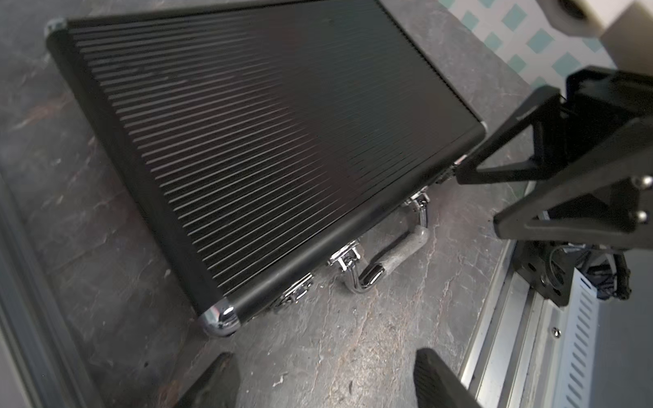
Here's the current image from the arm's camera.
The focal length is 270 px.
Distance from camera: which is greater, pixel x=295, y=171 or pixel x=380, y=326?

Given pixel x=295, y=171 and pixel x=380, y=326, the farther one from the lens is pixel x=380, y=326.

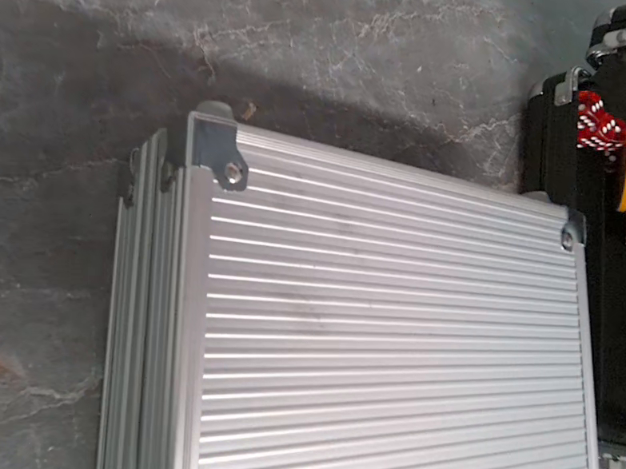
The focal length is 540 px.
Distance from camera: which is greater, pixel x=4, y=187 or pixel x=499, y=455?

Given pixel x=4, y=187 and pixel x=499, y=455, the farther one from the lens is pixel x=499, y=455.

